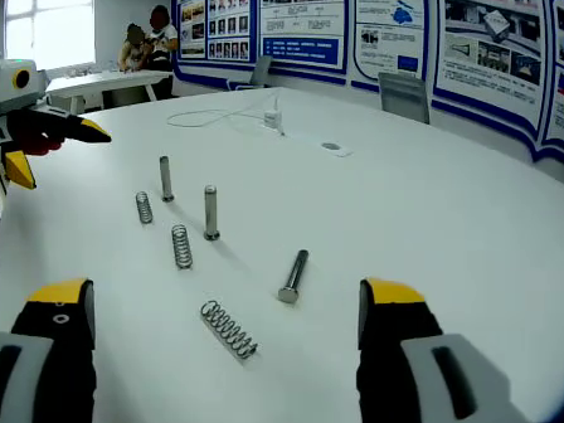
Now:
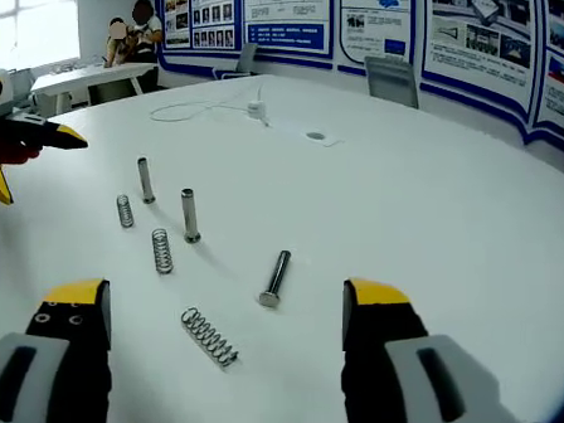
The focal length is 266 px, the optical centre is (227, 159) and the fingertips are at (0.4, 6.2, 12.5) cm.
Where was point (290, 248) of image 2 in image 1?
[308, 248]
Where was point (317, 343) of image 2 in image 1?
[332, 340]
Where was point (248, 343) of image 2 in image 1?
[267, 336]
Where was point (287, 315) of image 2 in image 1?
[305, 311]
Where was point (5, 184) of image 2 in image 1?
[29, 169]
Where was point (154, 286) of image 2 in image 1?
[172, 280]
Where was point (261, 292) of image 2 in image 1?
[280, 288]
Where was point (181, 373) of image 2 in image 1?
[199, 365]
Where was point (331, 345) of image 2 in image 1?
[346, 343]
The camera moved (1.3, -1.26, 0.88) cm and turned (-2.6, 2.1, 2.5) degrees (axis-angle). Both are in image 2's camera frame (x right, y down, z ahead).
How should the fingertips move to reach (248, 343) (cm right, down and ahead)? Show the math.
Same point in image 1: (267, 336)
Lens distortion: too large to triangulate
Depth ~ 15.8 cm
Right of the camera ~ 1.5 cm
Down from the camera ~ 13.3 cm
From the fingertips = (right, down, depth) - fingertips = (1.5, 13.3, 15.8) - (0.4, 6.2, 12.5) = (1.1, 7.1, 3.3) cm
Between the fingers? no
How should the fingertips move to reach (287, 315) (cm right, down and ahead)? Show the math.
Same point in image 1: (305, 311)
Lens distortion: significant, but it mostly cancels in the depth
Without the rotation = (305, 311) rotated by (2.6, -2.1, -2.5) degrees = (299, 291)
Shift in y = 291 - 315 = -24 px
Pixels from centre = 291 - 159 = 132 px
Depth = (focal length * move down - pixels from centre * move ahead) / shift = (266 * (-1.26) - 132 * 0.88) / (-24) = (-335.16 - 116.16) / (-24) = -451.32 / (-24) = 18.8 cm
Right of the camera ~ 5.0 cm
Down from the camera ~ 12.9 cm
From the fingertips = (right, down, depth) - fingertips = (5.0, 12.9, 18.8) - (0.4, 6.2, 12.5) = (4.6, 6.7, 6.3) cm
Between the fingers? no
